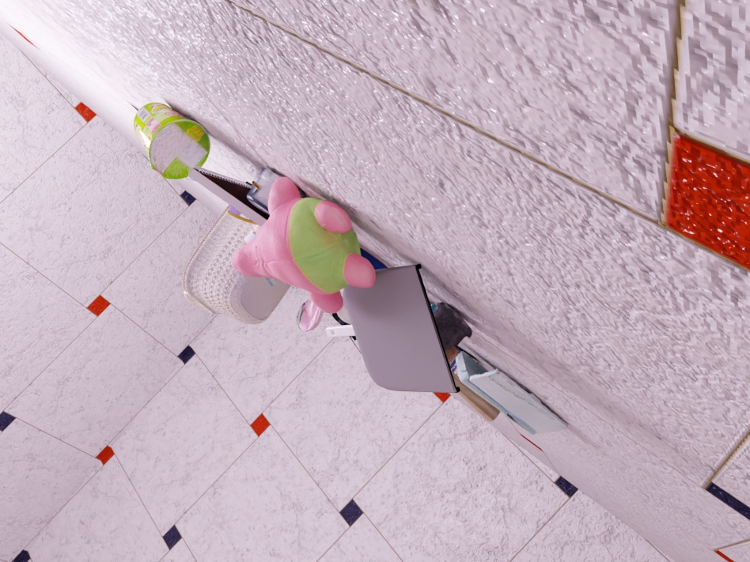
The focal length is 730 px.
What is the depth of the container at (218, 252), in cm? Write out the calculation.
Edge pixels: (198, 245), (280, 301)
Actual size ≈ 19.4 cm
Size in pixels = √((280 − 198)² + (301 − 245)²) = 99 px
Depth = focal length × actual size / size in pixels = 730 × 19.4 / 99 = 143.1 cm
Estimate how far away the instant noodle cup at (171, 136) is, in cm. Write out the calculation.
Edge pixels: (166, 104), (166, 178)
Actual size ≈ 11.6 cm
Size in pixels = 178 − 104 = 74 px
Depth = focal length × actual size / size in pixels = 730 × 11.6 / 74 = 114.4 cm
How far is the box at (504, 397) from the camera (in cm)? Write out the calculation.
Edge pixels: (456, 357), (555, 431)
Actual size ≈ 21.3 cm
Size in pixels = √((555 − 456)² + (431 − 357)²) = 124 px
Depth = focal length × actual size / size in pixels = 730 × 21.3 / 124 = 125.4 cm
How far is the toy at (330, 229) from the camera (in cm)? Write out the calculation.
Edge pixels: (260, 225), (372, 284)
Actual size ≈ 16.5 cm
Size in pixels = √((372 − 260)² + (284 − 225)²) = 127 px
Depth = focal length × actual size / size in pixels = 730 × 16.5 / 127 = 94.8 cm
